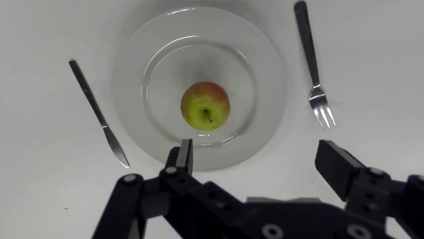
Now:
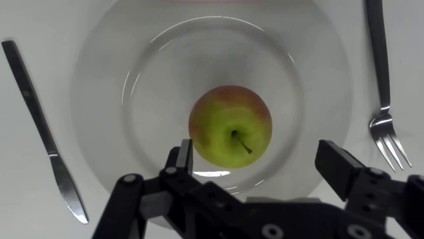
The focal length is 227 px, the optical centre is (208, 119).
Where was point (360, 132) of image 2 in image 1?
[303, 103]
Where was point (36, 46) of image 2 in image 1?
[88, 62]
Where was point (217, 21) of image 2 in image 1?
[195, 39]
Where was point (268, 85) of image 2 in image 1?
[233, 76]
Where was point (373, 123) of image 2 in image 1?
[311, 97]
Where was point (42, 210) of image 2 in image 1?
[101, 159]
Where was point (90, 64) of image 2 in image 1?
[121, 72]
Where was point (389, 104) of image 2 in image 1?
[319, 83]
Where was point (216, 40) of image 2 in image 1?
[196, 51]
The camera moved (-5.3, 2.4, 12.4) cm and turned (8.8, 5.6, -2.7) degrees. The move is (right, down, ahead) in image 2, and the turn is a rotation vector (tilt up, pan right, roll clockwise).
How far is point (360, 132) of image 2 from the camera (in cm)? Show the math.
In image 1: (303, 103)
Lens distortion: small
Corrected for the turn = (303, 103) rotated by (-8.8, -5.6, 2.7) degrees = (278, 142)
Shift in x = 278 - 360 = -82 px
Pixels from centre = 278 - 208 = 70 px
Depth = (focal length * move right - pixels from centre * move ahead) / shift = (227 * (-5.3) - 70 * 12.4) / (-82) = (-1203.1 - 868) / (-82) = -2071.1 / (-82) = 25.3 cm
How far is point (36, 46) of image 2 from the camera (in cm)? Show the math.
In image 1: (88, 62)
Lens distortion: small
Corrected for the turn = (88, 62) rotated by (-8.8, -5.6, 2.7) degrees = (64, 90)
Shift in y = 90 - 46 = 44 px
Pixels from centre = 90 - 119 = -29 px
Depth = (focal length * move down - pixels from centre * move ahead) / shift = (227 * 2.4 - (-29) * 12.4) / 44 = (544.8 - (-359.6)) / 44 = 904.4 / 44 = 20.6 cm
